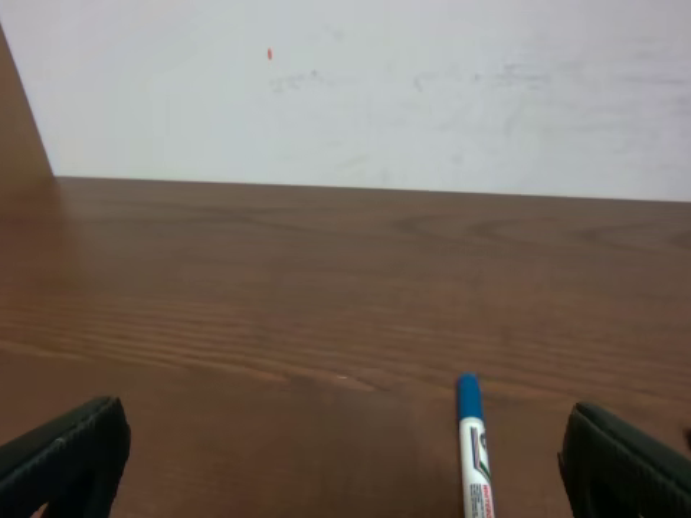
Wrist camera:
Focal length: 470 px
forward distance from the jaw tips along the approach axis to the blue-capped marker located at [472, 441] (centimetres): 12.2
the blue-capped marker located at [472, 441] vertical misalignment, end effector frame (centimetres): down 13.7
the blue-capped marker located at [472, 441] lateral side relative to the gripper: right
